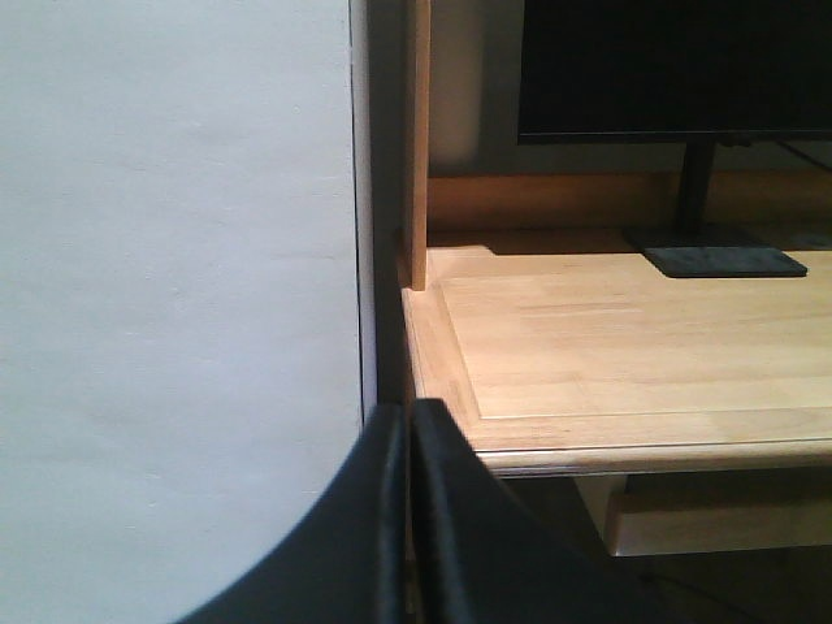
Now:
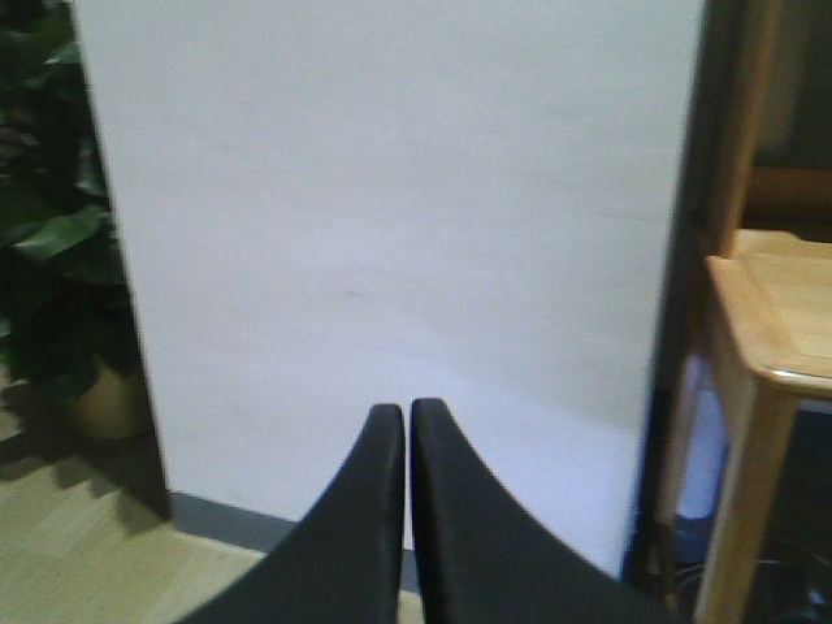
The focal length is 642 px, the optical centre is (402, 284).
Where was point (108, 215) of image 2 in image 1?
out of view
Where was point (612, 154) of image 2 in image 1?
[278, 183]
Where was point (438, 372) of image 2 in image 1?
[117, 466]
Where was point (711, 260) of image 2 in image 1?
[405, 294]
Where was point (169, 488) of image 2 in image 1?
out of view
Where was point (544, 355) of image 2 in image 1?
[243, 425]
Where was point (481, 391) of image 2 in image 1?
[177, 480]
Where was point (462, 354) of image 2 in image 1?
[143, 440]
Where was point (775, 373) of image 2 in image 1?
hidden
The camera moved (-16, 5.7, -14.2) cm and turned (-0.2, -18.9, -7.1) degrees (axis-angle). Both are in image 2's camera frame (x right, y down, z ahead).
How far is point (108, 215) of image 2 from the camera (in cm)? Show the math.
Match in image 1: out of view, so can't triangulate
Estimated depth ≈ 126.5 cm
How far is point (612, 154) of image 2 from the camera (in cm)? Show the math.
Match in image 1: (278, 183)
Lens distortion: small
Corrected for the turn = (278, 183) rotated by (0.2, 18.9, 7.1) degrees = (505, 180)
Disparity in x = 505 - 612 = -107 px
Pixels from centre = 505 - 402 = 103 px
Depth = (focal length · move right - pixels from centre · move ahead) / disparity = (642 · (-16) - 103 · (-14.2)) / (-107) = (-10272 - (-1462.6)) / (-107) = -8809.4 / (-107) = 82.3 cm
